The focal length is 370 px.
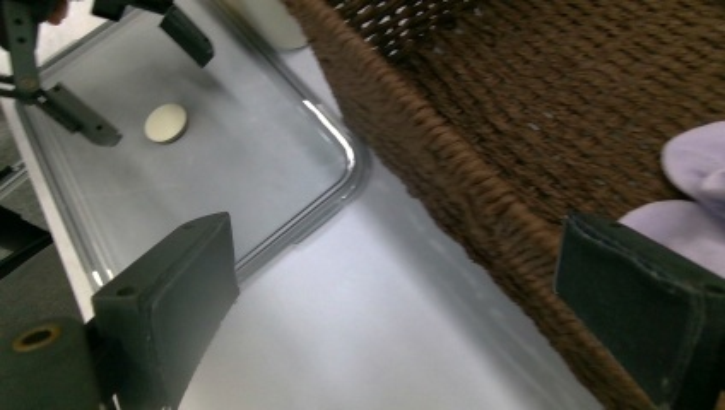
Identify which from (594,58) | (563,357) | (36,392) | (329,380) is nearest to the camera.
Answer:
(36,392)

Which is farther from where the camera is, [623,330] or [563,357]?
[563,357]

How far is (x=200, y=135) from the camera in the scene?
288mm

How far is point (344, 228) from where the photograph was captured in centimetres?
24.1

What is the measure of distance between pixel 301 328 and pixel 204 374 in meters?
0.065

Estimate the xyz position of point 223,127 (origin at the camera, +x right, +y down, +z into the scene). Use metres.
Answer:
(-0.107, -0.060, 0.287)

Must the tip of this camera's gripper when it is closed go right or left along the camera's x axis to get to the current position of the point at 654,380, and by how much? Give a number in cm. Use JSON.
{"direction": "right", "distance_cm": 4.3}

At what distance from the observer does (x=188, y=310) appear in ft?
0.215

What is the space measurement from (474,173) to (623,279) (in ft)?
0.190

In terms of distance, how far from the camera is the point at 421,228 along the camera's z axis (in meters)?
0.232

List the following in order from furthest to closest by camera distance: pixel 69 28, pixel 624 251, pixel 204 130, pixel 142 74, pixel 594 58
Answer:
pixel 69 28 > pixel 142 74 > pixel 204 130 > pixel 594 58 > pixel 624 251

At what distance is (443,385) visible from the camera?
0.653 feet

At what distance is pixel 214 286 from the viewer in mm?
75

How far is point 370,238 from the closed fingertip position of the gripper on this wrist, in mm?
124

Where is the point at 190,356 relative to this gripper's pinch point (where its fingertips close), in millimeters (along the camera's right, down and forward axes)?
(-40, 21, -46)

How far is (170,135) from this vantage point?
11.31 inches

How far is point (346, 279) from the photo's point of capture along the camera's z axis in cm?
22.9

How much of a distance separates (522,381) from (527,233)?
0.118m

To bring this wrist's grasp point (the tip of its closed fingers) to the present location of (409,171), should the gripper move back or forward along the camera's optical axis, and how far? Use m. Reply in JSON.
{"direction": "forward", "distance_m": 0.103}

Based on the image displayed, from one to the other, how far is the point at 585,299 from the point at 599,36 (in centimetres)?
25.0

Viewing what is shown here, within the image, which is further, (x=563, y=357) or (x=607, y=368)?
(x=563, y=357)

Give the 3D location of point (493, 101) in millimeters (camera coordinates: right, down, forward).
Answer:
(89, -70, 252)

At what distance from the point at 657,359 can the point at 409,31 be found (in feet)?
0.778

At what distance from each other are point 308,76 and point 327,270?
15.5 cm

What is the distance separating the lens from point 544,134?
23.8 cm

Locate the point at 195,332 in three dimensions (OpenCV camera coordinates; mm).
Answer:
(-31, 24, 68)

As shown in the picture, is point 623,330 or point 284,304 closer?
point 623,330
